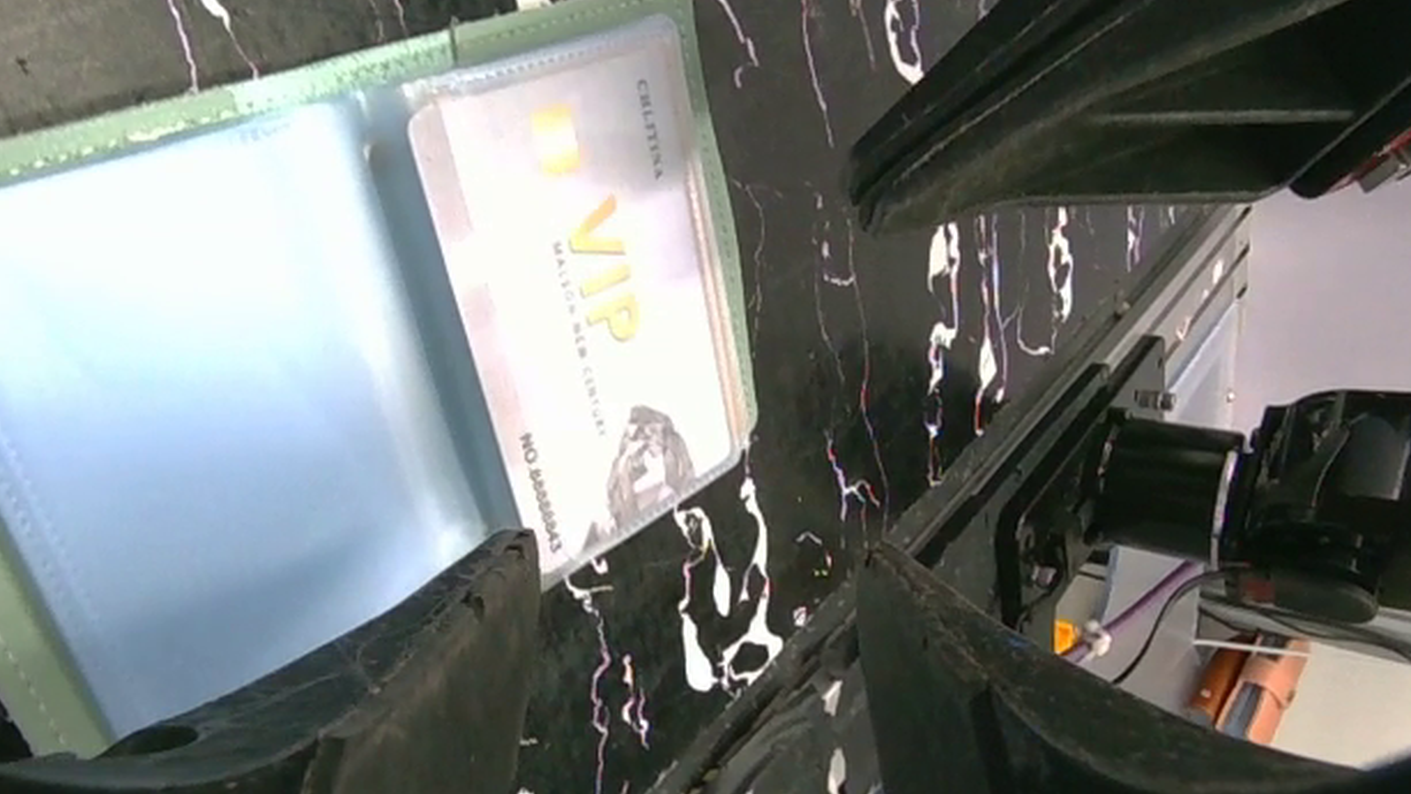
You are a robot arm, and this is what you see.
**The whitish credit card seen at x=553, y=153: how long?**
8.8 centimeters

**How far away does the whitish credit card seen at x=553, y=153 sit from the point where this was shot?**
17.1 centimeters

